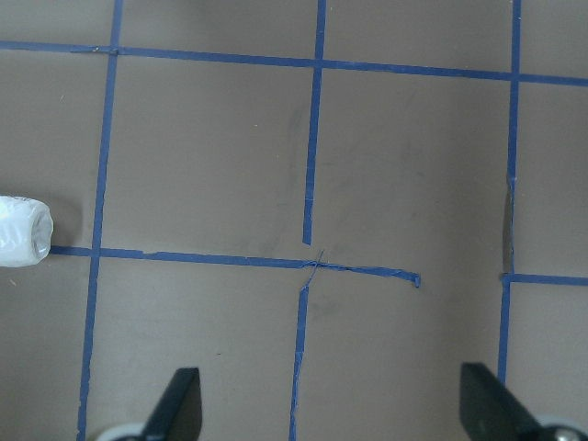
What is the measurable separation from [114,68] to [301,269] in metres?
0.32

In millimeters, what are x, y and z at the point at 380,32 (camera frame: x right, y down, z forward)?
(102, -226, 507)

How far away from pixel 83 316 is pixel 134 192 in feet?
0.51

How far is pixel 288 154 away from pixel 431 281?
0.732 ft

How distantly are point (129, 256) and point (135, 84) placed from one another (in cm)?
20.3

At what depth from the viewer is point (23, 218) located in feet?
1.44

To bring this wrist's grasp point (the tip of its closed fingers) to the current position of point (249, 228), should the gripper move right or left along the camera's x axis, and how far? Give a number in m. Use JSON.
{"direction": "left", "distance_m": 0.065}

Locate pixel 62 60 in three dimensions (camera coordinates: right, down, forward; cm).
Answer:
(-27.4, -19.1, 50.1)

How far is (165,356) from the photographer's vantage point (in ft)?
1.60

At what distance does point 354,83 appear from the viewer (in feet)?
1.65

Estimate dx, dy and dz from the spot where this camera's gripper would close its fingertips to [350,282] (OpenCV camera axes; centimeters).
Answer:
(5.2, 1.2, 33.5)

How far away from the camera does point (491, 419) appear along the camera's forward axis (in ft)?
0.40

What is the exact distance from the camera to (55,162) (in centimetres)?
49.7

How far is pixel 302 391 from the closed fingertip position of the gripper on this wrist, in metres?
0.36

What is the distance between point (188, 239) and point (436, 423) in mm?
356

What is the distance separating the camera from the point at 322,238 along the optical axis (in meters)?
0.50

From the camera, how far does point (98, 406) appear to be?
0.48m

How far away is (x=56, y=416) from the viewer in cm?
48.4

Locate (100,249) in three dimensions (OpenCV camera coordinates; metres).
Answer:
(-0.225, 0.031, 0.493)

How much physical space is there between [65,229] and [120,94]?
0.558 ft

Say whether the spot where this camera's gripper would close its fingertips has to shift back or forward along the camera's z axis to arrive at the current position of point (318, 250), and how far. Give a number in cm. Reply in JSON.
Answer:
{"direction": "forward", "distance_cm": 33.6}

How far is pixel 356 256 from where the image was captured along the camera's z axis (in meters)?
0.50
